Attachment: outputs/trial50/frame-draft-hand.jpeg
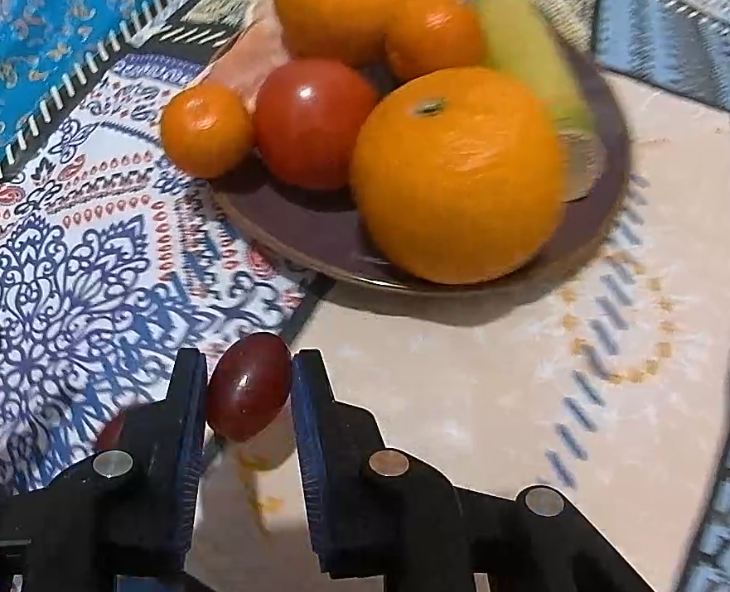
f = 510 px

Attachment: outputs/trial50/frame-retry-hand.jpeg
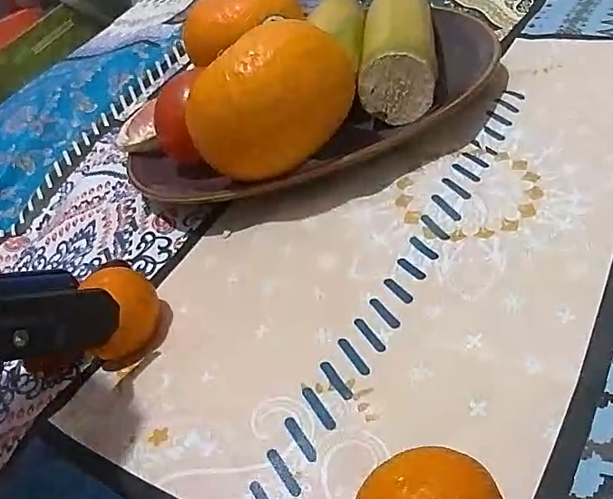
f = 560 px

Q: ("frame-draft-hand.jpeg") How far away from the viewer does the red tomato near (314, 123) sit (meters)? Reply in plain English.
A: I'd say 0.161m.
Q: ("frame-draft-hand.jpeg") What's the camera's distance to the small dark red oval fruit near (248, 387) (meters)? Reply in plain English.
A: That's 0.110m.
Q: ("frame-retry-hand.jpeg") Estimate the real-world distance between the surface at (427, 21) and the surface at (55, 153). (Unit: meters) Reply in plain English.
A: Roughly 0.269m in a straight line.
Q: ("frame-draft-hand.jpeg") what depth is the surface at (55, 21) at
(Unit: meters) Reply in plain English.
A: The surface at (55, 21) sits about 0.240m away.
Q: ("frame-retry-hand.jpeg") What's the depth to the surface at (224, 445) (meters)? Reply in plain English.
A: That's 0.149m.
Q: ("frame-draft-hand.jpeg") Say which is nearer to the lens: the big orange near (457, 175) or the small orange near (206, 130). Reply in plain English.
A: I'd say the big orange.
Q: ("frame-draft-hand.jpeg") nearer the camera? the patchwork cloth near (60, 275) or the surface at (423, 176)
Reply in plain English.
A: Going with the surface at (423, 176).
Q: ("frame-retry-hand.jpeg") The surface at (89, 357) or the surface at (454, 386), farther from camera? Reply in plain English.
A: The surface at (89, 357) is the more distant one.
